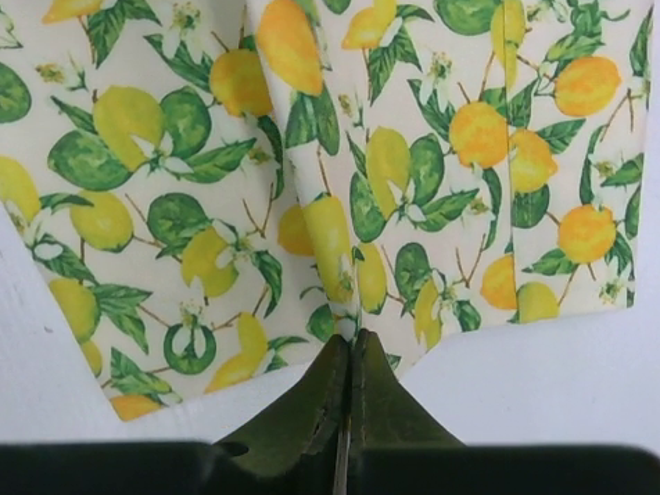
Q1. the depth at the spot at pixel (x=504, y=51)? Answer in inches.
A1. 7.7 in

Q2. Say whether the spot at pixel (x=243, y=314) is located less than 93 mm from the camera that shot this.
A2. no

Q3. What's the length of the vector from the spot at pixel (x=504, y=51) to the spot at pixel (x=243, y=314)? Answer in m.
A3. 0.134 m

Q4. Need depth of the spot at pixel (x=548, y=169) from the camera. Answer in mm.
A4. 209 mm

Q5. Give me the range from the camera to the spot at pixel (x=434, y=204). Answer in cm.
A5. 20.3 cm

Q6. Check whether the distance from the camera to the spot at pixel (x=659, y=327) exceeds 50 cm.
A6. no

